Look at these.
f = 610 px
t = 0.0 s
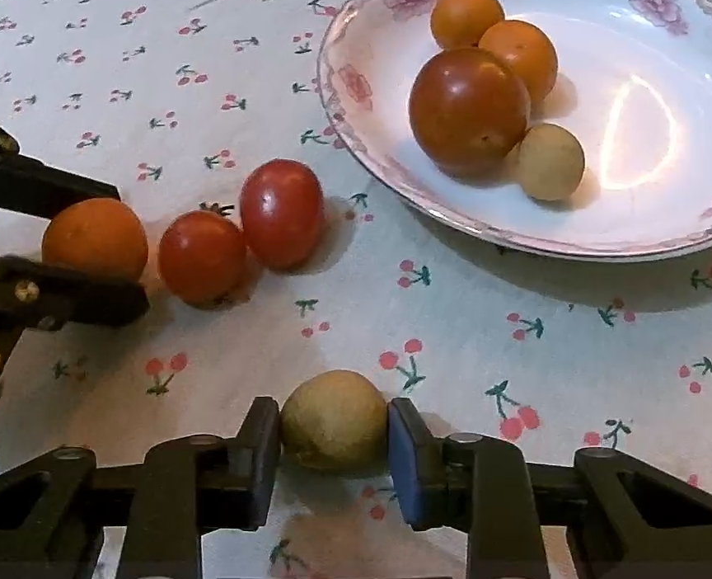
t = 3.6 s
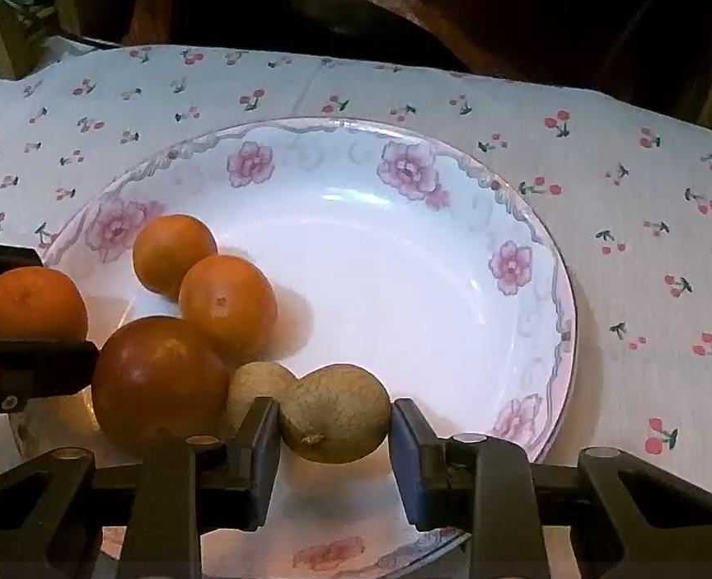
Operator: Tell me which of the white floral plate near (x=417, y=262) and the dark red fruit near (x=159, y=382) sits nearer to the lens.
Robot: the dark red fruit
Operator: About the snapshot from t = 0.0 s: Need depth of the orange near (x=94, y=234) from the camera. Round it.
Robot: around 17 centimeters
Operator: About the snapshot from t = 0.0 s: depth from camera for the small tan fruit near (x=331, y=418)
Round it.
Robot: around 14 centimeters
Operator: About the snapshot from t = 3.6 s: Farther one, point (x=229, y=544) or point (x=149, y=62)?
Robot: point (x=149, y=62)
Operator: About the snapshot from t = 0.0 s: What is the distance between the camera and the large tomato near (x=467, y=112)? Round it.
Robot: around 18 centimeters
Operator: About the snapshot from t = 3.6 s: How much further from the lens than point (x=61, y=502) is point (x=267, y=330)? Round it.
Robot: around 12 centimeters
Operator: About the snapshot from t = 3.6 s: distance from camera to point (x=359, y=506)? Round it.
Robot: around 17 centimeters
